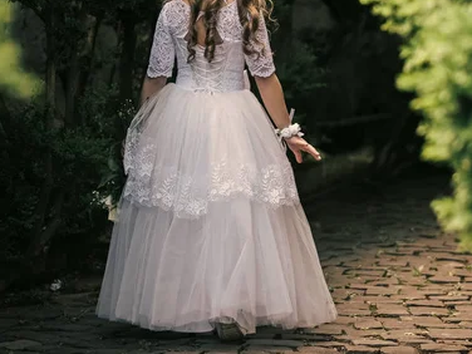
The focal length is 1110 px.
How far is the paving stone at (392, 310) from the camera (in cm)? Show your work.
Edges: (375, 311), (409, 313)
Physical size ~ 18.9 cm
Size in the image = sqrt((409 - 375)**2 + (313 - 311)**2) = 34 px
Depth = focal length * physical size / size in the image = 1110 * 18.9 / 34 = 617.0 cm
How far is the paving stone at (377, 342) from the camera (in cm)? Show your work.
Edges: (351, 341), (397, 343)
Physical size ~ 23.1 cm
Size in the image = sqrt((397 - 351)**2 + (343 - 341)**2) = 46 px
Depth = focal length * physical size / size in the image = 1110 * 23.1 / 46 = 557.4 cm
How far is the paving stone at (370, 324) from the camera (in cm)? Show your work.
Edges: (353, 323), (382, 323)
Physical size ~ 15.6 cm
Size in the image = 382 - 353 = 29 px
Depth = focal length * physical size / size in the image = 1110 * 15.6 / 29 = 597.1 cm
